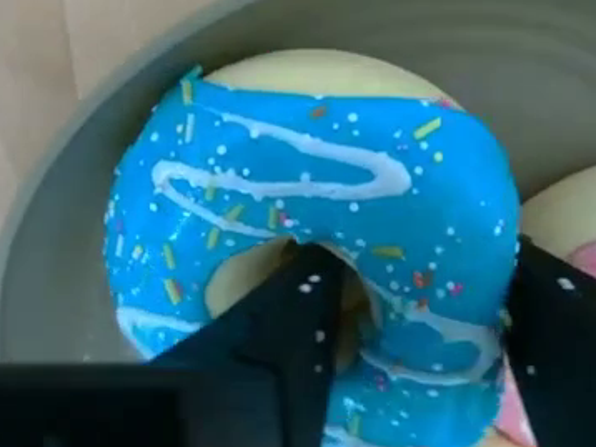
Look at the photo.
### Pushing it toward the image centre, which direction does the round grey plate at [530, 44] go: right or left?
Left

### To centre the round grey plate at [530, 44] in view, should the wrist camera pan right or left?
Right

